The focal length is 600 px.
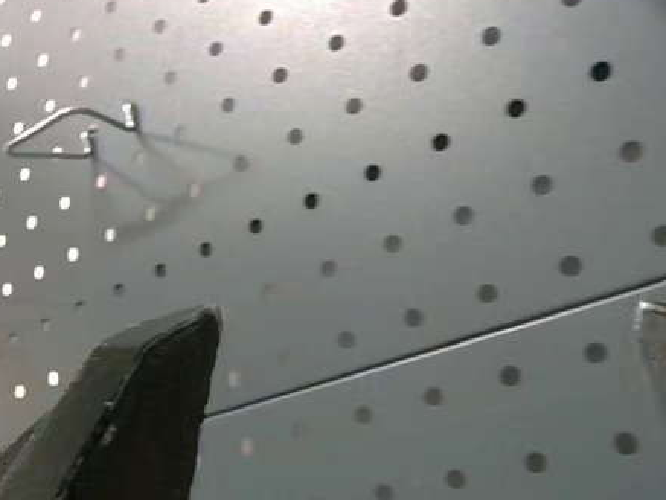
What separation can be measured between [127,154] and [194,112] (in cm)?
4.3

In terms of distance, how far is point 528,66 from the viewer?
196mm

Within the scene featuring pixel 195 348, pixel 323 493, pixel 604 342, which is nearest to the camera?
pixel 195 348

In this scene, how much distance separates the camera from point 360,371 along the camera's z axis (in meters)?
0.216

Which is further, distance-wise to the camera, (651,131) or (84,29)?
(84,29)

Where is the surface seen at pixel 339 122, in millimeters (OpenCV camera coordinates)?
(2, -48, 230)

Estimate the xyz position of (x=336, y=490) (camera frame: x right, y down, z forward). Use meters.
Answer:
(0.001, 0.087, 0.214)

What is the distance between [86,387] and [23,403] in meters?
0.278

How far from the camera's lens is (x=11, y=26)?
0.341 metres

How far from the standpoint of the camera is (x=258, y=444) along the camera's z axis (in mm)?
234

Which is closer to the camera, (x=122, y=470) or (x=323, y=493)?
(x=122, y=470)

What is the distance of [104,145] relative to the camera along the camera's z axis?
0.295m

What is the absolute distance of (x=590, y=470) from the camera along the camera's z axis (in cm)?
17.1

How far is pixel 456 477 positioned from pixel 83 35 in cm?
27.2

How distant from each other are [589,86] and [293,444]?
0.163 m

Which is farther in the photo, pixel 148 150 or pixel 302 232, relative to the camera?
pixel 148 150

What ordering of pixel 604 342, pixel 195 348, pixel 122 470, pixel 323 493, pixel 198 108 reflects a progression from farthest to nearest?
pixel 198 108 > pixel 323 493 > pixel 604 342 > pixel 195 348 > pixel 122 470

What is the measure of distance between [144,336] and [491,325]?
0.133 m

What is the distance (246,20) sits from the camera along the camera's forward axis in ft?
0.844

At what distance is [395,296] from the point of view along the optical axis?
211 millimetres

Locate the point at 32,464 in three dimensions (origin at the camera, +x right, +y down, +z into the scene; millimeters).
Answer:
(-31, 22, 63)

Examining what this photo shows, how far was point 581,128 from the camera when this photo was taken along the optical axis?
184mm

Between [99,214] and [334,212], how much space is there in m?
0.129
